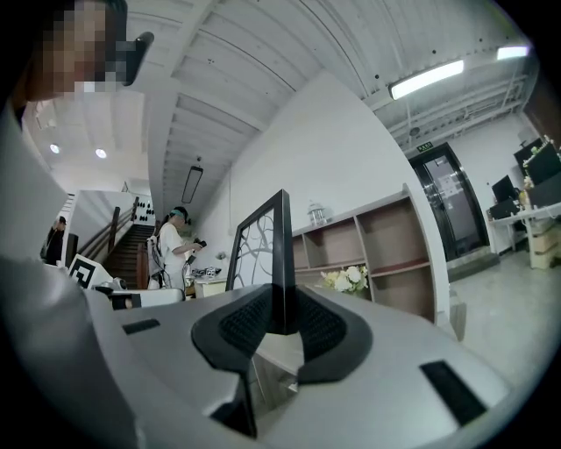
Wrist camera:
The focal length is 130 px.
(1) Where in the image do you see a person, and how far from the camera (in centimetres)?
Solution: (174, 249), 101.8 cm
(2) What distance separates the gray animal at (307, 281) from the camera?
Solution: not visible
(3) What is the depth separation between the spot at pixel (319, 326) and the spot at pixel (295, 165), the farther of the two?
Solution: about 99.3 cm
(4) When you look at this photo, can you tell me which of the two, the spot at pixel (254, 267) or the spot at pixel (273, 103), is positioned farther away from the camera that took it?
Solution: the spot at pixel (273, 103)
